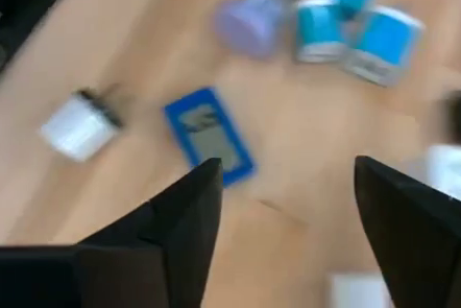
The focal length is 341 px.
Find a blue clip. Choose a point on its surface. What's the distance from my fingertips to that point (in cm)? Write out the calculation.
Where the fingertips would meet: pixel (295, 174), depth ≈ 10.9 cm
Blue clip: pixel (208, 135), depth ≈ 21.1 cm
Forward = object depth - fingertip depth = 21.1 - 10.9 = 10.2 cm
Right of the fingertips ≈ -4.4 cm
Down from the fingertips ≈ -0.7 cm
Straight-line distance = √(forward² + right² + down²) = √(10.2² + (-4.4)² + (-0.7)²) = 11.1 cm
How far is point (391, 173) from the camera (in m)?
0.090
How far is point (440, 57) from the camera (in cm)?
24.8
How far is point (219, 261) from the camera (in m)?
0.197
